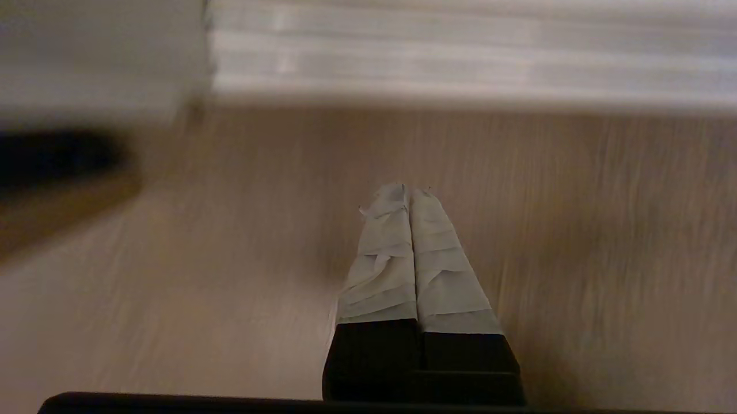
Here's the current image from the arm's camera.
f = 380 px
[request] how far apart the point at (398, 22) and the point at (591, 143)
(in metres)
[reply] 0.338m
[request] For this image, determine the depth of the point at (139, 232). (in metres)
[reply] 0.463m
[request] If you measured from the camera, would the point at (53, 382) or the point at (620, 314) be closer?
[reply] the point at (53, 382)
